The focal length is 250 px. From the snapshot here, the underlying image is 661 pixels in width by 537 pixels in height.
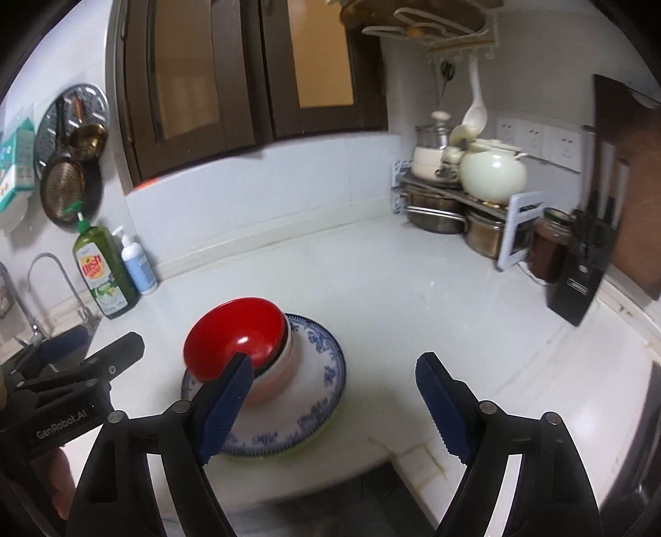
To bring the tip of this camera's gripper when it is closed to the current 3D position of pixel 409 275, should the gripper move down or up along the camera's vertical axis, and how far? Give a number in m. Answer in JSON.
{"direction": "up", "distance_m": 0.050}

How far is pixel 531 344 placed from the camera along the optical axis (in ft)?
0.914

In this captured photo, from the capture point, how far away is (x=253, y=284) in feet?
1.544

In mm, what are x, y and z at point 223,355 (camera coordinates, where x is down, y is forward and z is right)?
(84, 268, -128)

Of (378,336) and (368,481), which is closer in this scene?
(368,481)

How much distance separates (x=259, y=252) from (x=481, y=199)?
1.635 ft

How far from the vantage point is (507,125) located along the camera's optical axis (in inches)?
16.11

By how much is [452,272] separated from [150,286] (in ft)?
2.127

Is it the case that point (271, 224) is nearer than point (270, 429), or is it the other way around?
point (270, 429)

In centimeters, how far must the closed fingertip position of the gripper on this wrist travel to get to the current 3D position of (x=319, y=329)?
20.1

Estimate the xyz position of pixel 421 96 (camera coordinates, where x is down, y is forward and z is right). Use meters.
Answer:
(-0.508, 0.525, 0.236)

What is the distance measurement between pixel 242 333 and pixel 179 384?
13.5 centimetres

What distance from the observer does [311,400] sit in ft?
0.810

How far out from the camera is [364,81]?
53.8 cm

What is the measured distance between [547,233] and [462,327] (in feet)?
0.858

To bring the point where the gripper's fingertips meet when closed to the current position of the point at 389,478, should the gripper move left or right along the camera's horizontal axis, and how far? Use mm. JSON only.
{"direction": "right", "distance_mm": 50}

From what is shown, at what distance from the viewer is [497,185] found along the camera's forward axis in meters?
0.369

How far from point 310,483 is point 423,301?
306 millimetres

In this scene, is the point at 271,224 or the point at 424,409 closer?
the point at 424,409

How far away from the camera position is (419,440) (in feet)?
0.695

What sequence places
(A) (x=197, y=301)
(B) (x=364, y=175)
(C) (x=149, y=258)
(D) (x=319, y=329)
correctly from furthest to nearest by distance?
(B) (x=364, y=175) → (C) (x=149, y=258) → (A) (x=197, y=301) → (D) (x=319, y=329)

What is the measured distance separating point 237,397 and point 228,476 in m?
0.196

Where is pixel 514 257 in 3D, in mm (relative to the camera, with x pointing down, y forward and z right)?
(-50, 418, 363)

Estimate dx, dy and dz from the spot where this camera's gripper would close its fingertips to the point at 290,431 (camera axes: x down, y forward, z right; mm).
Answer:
(107, 85, -44)

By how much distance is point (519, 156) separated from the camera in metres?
0.330

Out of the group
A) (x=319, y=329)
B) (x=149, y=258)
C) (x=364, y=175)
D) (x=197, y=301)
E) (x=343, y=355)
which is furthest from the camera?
(x=364, y=175)

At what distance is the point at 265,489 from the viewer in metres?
0.179
